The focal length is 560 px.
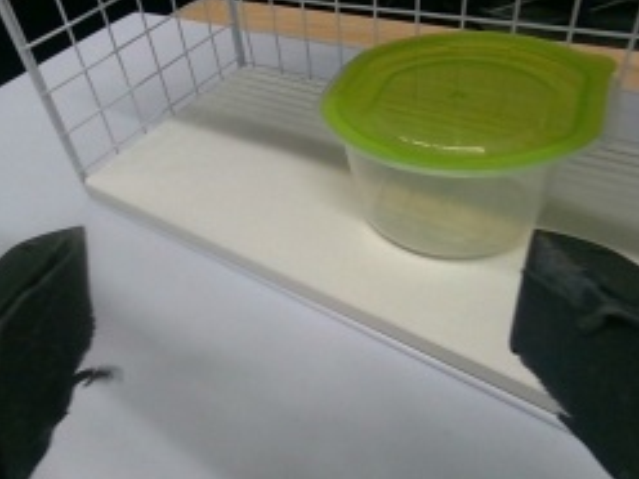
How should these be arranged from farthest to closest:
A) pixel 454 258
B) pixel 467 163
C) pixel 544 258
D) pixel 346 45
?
1. pixel 346 45
2. pixel 454 258
3. pixel 467 163
4. pixel 544 258

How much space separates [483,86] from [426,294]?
0.090 m

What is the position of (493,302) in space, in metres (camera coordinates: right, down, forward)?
(0.067, 0.025, 0.231)

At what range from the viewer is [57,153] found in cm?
36.8

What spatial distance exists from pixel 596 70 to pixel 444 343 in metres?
0.121

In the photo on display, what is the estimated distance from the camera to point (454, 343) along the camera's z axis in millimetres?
218

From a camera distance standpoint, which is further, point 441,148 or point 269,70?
point 269,70

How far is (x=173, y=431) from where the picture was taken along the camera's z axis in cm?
21.3

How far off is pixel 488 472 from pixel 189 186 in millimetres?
199

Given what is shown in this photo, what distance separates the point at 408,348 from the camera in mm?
230

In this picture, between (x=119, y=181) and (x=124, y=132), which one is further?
(x=124, y=132)

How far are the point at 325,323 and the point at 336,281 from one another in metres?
0.019

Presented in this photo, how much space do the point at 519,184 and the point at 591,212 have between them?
0.224 ft

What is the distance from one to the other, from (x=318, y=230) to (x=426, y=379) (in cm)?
8.5

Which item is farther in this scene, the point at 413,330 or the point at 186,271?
the point at 186,271

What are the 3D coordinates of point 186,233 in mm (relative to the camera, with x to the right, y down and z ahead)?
(-68, -3, 280)

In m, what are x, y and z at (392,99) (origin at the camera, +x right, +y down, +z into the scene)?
(0.030, -0.058, 0.238)

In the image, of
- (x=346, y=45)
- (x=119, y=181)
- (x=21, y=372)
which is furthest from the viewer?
(x=346, y=45)

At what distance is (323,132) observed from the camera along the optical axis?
1.078 feet

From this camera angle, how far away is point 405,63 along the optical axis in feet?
0.840

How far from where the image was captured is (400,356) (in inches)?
9.10

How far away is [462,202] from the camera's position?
21.6 centimetres

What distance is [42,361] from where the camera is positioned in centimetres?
7.1
